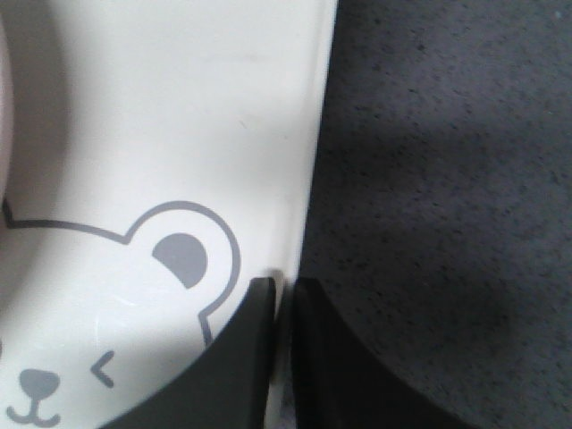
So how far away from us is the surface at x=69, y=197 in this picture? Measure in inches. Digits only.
5
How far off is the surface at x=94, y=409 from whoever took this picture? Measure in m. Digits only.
0.14
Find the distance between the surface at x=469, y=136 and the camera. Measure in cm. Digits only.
25
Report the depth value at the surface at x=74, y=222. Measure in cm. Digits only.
14
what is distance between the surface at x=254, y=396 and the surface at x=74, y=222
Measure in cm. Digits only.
9
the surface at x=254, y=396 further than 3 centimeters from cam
yes
